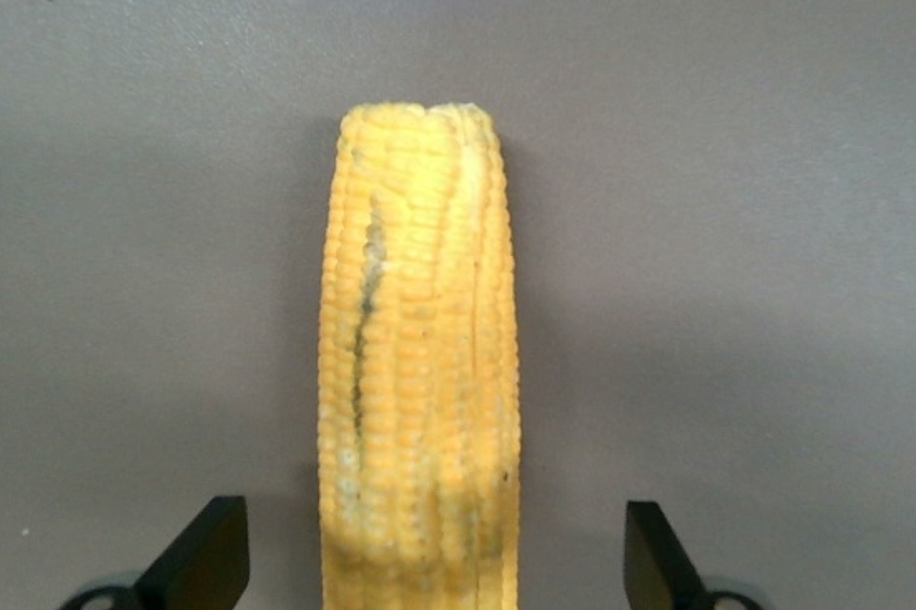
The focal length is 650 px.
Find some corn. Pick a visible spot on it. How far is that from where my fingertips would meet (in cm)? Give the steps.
Where the fingertips would meet: pixel (442, 516), depth ≈ 16.4 cm
Corn: pixel (419, 424), depth ≈ 13.9 cm
Ahead = object depth - fingertip depth = 13.9 - 16.4 = -2.5 cm
Right of the fingertips ≈ -0.3 cm
Down from the fingertips ≈ -2.9 cm
Straight-line distance = sqrt(ahead^2 + right^2 + down^2) = sqrt((-2.5)^2 + (-0.3)^2 + (-2.9)^2) = 3.8 cm
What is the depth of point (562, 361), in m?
0.183
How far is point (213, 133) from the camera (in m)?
0.168
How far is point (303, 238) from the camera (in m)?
0.174
